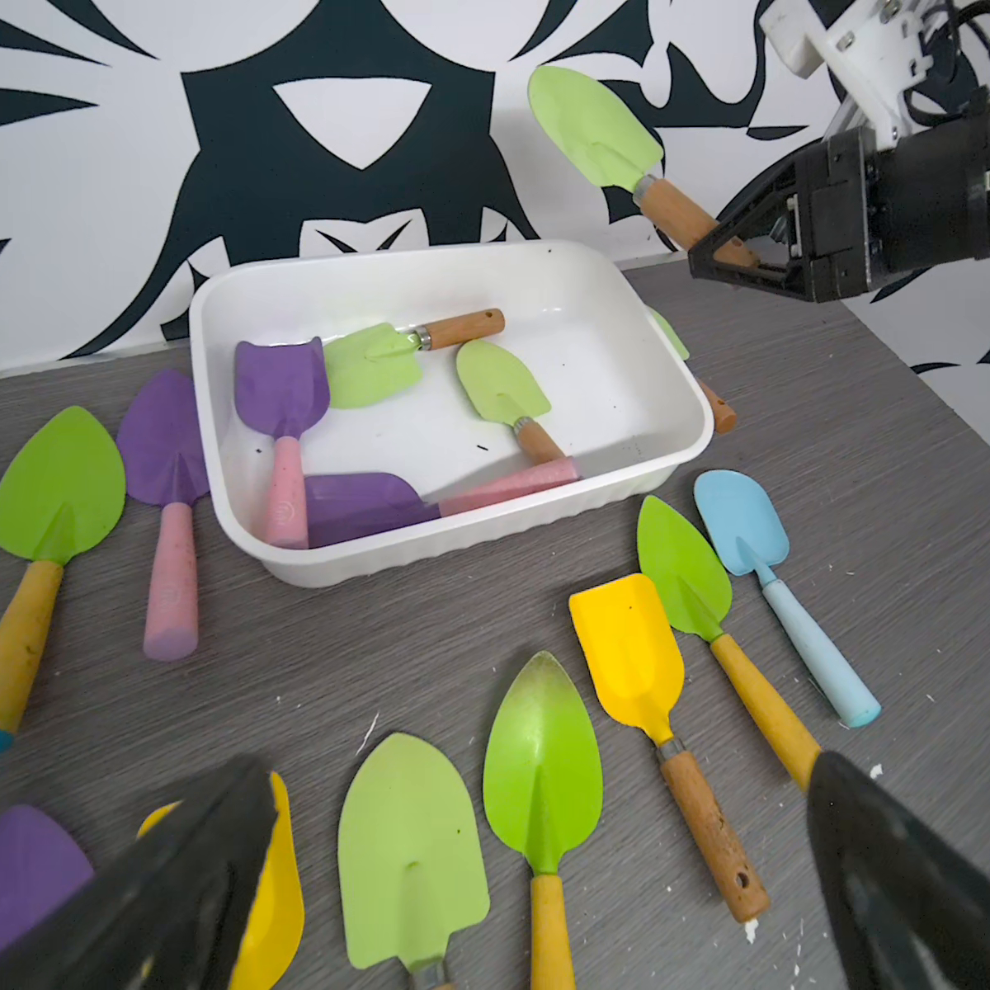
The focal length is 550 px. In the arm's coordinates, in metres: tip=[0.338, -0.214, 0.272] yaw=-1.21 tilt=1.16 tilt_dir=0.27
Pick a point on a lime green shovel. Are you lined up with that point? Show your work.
Lime green shovel: at (540, 765)
Going straight down, the gripper lands at: (437, 900)
Gap right in the image ≈ 0.057 m
Gap up in the image ≈ 0.062 m
Image right, in the arm's axes = (cos(yaw), sin(yaw)) = (cos(-1.21), sin(-1.21)) = (0.353, -0.936)
Image up, in the arm's axes = (-sin(yaw), cos(yaw)) = (0.936, 0.353)
Move = gap right · image right + gap up · image up = 0.057 · (0.353, -0.936) + 0.062 · (0.936, 0.353) = (0.078, -0.031) m
New position = tip + move = (0.338, -0.214) + (0.078, -0.031) = (0.416, -0.245) m
Distance to move = √(0.078² + (-0.031)²) = 0.084 m
Lined up (within 0.02 m)? 0.084 ≥ 0.02, so no
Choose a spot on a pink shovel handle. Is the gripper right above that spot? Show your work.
Pink shovel handle: at (172, 589)
Going straight down, the gripper lands at: (437, 900)
Gap right in the image ≈ -0.166 m
Gap up in the image ≈ 0.132 m
Image right, in the arm's axes = (cos(yaw), sin(yaw)) = (cos(-1.21), sin(-1.21)) = (0.353, -0.936)
Image up, in the arm's axes = (-sin(yaw), cos(yaw)) = (0.936, 0.353)
Move = gap right · image right + gap up · image up = -0.166 · (0.353, -0.936) + 0.132 · (0.936, 0.353) = (0.065, 0.202) m
New position = tip + move = (0.338, -0.214) + (0.065, 0.202) = (0.403, -0.012) m
Distance to move = √(0.065² + 0.202²) = 0.212 m
Lined up (within 0.02 m)? 0.212 ≥ 0.02, so no
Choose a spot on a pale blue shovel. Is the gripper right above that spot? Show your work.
Pale blue shovel: at (750, 538)
Going straight down, the gripper lands at: (437, 900)
Gap right in the image ≈ 0.235 m
Gap up in the image ≈ 0.230 m
Image right, in the arm's axes = (cos(yaw), sin(yaw)) = (cos(-1.21), sin(-1.21)) = (0.353, -0.936)
Image up, in the arm's axes = (-sin(yaw), cos(yaw)) = (0.936, 0.353)
Move = gap right · image right + gap up · image up = 0.235 · (0.353, -0.936) + 0.230 · (0.936, 0.353) = (0.298, -0.139) m
New position = tip + move = (0.338, -0.214) + (0.298, -0.139) = (0.636, -0.353) m
Distance to move = √(0.298² + (-0.139)²) = 0.329 m
Lined up (within 0.02 m)? 0.329 ≥ 0.02, so no
